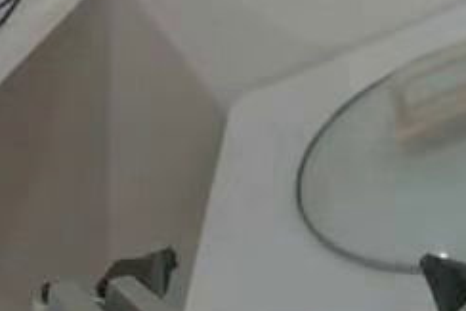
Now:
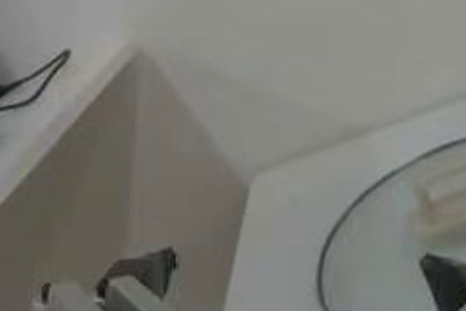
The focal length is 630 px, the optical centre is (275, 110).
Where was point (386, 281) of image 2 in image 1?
[363, 186]
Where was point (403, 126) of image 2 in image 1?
[382, 43]
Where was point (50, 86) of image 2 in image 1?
[17, 11]
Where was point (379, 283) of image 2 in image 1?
[356, 189]
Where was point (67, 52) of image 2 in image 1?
out of view
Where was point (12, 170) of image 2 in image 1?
out of view
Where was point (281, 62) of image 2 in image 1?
out of view
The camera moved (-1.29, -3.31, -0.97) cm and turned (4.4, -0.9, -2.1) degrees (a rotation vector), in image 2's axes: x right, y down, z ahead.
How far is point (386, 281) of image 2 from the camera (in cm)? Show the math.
Match in image 1: (363, 186)
Lens distortion: small
With the camera's turn undone = (363, 186) rotated by (-4.4, 0.9, 2.1) degrees = (371, 239)
Disparity in y = 239 - 281 = -42 px
Pixels from centre = 239 - 110 = 129 px
Depth = (focal length * move down - pixels from centre * move ahead) / disparity = (630 * (-3.31) - 129 * (-0.97)) / (-42) = (-2085.3 - (-125.13)) / (-42) = -1960.17 / (-42) = 46.7 cm
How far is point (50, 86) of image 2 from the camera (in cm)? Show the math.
Match in image 1: (17, 11)
Lens distortion: small
With the camera's turn undone = (17, 11) rotated by (-4.4, 0.9, 2.1) degrees = (34, 52)
Disparity in y = 52 - 86 = -34 px
Pixels from centre = 52 - 110 = -58 px
Depth = (focal length * move down - pixels from centre * move ahead) / disparity = (630 * (-3.31) - (-58) * (-0.97)) / (-34) = (-2085.3 - 56.26) / (-34) = -2141.56 / (-34) = 63.0 cm
